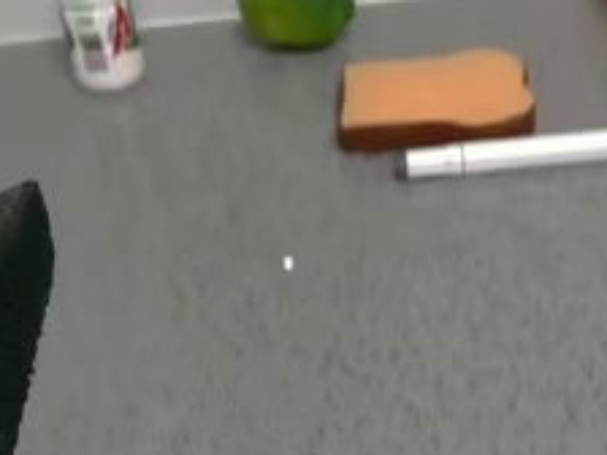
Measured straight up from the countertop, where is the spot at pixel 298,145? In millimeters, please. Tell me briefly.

Its height is 0 mm.

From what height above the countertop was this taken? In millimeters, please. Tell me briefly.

The camera is at 286 mm.

